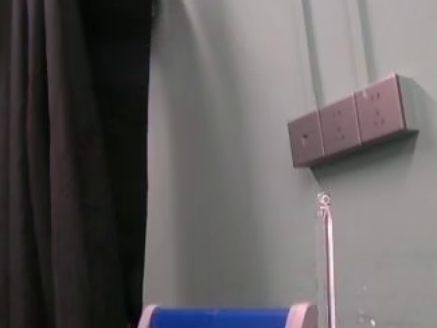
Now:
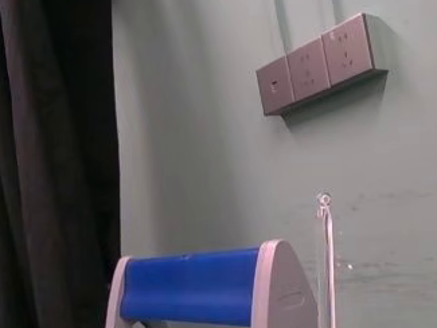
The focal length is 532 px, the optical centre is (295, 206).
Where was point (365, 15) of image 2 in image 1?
[398, 76]
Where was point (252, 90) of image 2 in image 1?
[282, 142]
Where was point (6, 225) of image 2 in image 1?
[34, 260]
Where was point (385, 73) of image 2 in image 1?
[415, 133]
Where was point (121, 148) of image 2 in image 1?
[150, 188]
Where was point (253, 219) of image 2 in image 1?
[278, 271]
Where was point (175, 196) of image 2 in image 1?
[200, 239]
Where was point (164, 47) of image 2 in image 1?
[199, 94]
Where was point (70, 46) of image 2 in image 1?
[109, 89]
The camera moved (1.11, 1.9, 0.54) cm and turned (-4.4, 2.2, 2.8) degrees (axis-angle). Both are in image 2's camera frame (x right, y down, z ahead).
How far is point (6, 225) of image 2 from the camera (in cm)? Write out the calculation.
Same point in image 1: (34, 260)
Lens distortion: small
Without the rotation = (34, 260) rotated by (4.4, -2.2, -2.8) degrees = (12, 233)
Disparity in y = 233 - 225 = 8 px, too small to triangulate
Estimated depth ≈ 104.8 cm
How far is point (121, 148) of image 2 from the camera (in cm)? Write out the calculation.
Same point in image 1: (150, 188)
Lens distortion: small
Without the rotation = (150, 188) rotated by (4.4, -2.2, -2.8) degrees = (125, 154)
Disparity in y = 154 - 148 = 6 px, too small to triangulate
Estimated depth ≈ 147.6 cm
